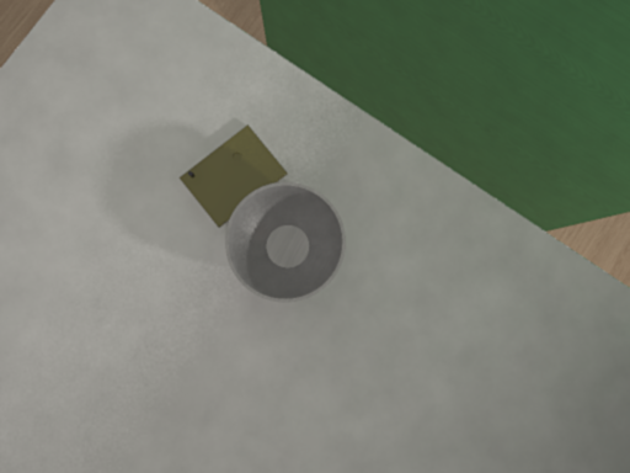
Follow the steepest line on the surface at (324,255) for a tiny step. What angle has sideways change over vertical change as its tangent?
roughly 36°
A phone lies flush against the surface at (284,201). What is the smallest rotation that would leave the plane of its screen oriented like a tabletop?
roughly 58°
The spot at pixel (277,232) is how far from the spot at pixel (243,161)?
roughly 103 mm
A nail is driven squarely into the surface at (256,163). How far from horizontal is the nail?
roughly 90°
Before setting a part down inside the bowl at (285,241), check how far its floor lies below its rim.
roughly 67 mm
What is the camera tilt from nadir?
roughly 6°
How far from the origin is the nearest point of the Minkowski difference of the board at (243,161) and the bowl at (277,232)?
roughly 28 mm
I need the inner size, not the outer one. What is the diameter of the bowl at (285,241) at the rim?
roughly 134 mm
